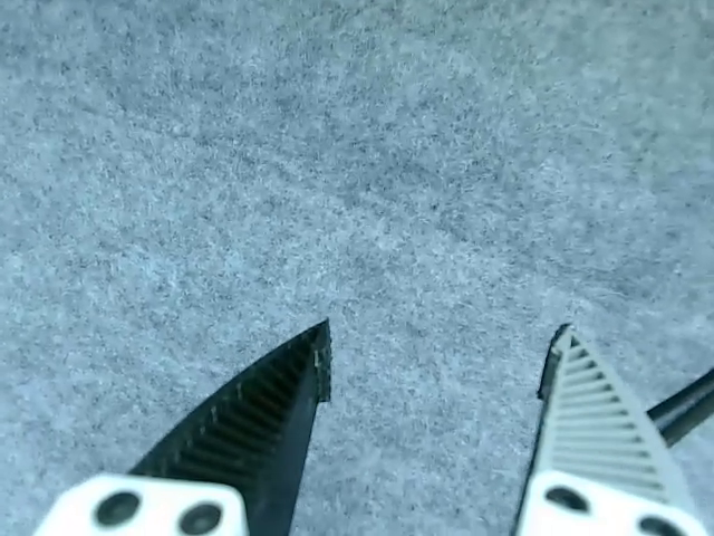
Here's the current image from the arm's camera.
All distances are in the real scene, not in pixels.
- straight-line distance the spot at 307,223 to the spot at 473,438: 9.1 cm
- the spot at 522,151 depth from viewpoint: 15.7 cm
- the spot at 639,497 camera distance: 7.5 cm
